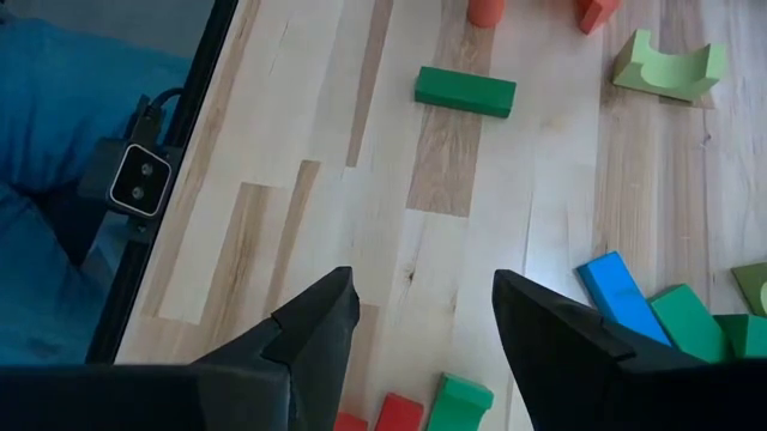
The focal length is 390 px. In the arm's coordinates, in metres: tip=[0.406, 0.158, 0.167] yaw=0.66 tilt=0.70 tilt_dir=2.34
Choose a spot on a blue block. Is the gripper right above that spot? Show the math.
Blue block: pixel (605, 275)
Going straight down, the gripper lands at: (426, 325)
Gap right in the picture ≈ 0.116 m
Gap up in the picture ≈ 0.029 m
Picture right, in the arm's axes = (cos(yaw), sin(yaw)) = (cos(0.66), sin(0.66)) = (0.790, 0.613)
Picture up, in the arm's axes = (-sin(yaw), cos(yaw)) = (-0.613, 0.790)
Move = gap right × picture right + gap up × picture up = 0.116 × (0.790, 0.613) + 0.029 × (-0.613, 0.790) = (0.074, 0.094) m
New position = tip + move = (0.406, 0.158) + (0.074, 0.094) = (0.480, 0.252) m
Distance to move = √(0.074² + 0.094²) = 0.120 m
Lined up (within 0.02 m)? 0.120 ≥ 0.02, so no
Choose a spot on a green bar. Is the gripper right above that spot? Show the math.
Green bar: pixel (448, 89)
Going straight down, the gripper lands at: (426, 325)
Gap right in the picture ≈ 0.021 m
Gap up in the picture ≈ 0.172 m
Picture right, in the arm's axes = (cos(yaw), sin(yaw)) = (cos(0.66), sin(0.66)) = (0.790, 0.613)
Picture up, in the arm's axes = (-sin(yaw), cos(yaw)) = (-0.613, 0.790)
Move = gap right × picture right + gap up × picture up = 0.021 × (0.790, 0.613) + 0.172 × (-0.613, 0.790) = (-0.089, 0.149) m
New position = tip + move = (0.406, 0.158) + (-0.089, 0.149) = (0.317, 0.307) m
Distance to move = √((-0.089)² + 0.149²) = 0.174 m
Lined up (within 0.02 m)? 0.174 ≥ 0.02, so no
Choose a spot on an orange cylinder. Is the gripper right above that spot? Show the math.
Orange cylinder: pixel (485, 19)
Going straight down, the gripper lands at: (426, 325)
Gap right in the picture ≈ 0.055 m
Gap up in the picture ≈ 0.241 m
Picture right, in the arm's axes = (cos(yaw), sin(yaw)) = (cos(0.66), sin(0.66)) = (0.790, 0.613)
Picture up, in the arm's axes = (-sin(yaw), cos(yaw)) = (-0.613, 0.790)
Move = gap right × picture right + gap up × picture up = 0.055 × (0.790, 0.613) + 0.241 × (-0.613, 0.790) = (-0.104, 0.224) m
New position = tip + move = (0.406, 0.158) + (-0.104, 0.224) = (0.302, 0.382) m
Distance to move = √((-0.104)² + 0.224²) = 0.247 m
Lined up (within 0.02 m)? 0.247 ≥ 0.02, so no
